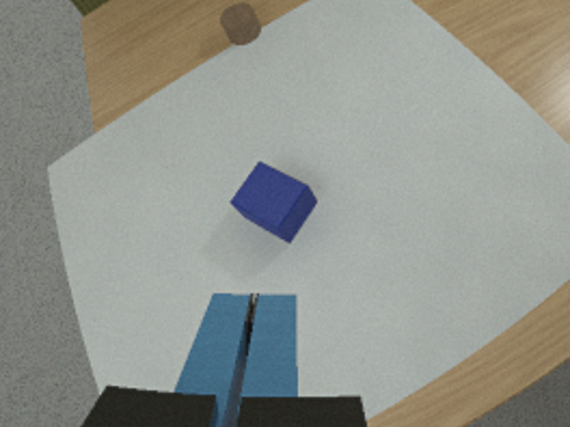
Estimate the distance between the camera and the cylinder at pixel (240, 24). [centimetres]
=> 45.5 centimetres
Give the depth of pixel (24, 188) relative to the camera. [centimetres]
=> 145.7 centimetres
Which one is more distant from the lens: pixel (141, 350) or pixel (469, 408)?
=> Pixel (141, 350)
Work out how far the block at pixel (275, 201) is from the camera's viewpoint. [centimetres]
=> 35.4 centimetres
What's the camera depth reading for pixel (160, 111) in centimetres?
=> 47.8 centimetres
